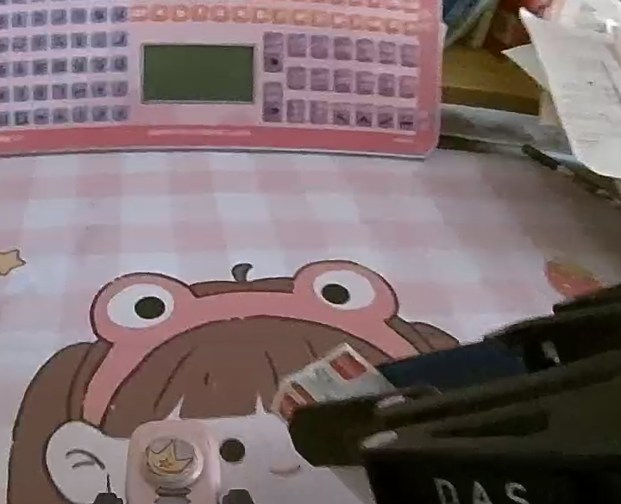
From the surface at (486, 7), how far is the surface at (163, 121)? Reply in plain English.
~29.3 cm
Which is nearest the camera out of the surface at (486, 7) and the surface at (168, 191)? Reply in plain English.
That's the surface at (168, 191).
How far is the surface at (254, 152) located from the surface at (205, 155)? Reply in plain English.
About 3.1 cm, straight-line.
Camera distance of the surface at (205, 155)? Reply in plain English.
I'd estimate 39.6 cm.
How far off is the surface at (254, 152) from whoever took this picture? Reply in plain English.
Roughly 40.8 cm.
Find the distance between the surface at (391, 255) and the surface at (168, 191). Reply in plain English.
Best guess: 12.9 cm.
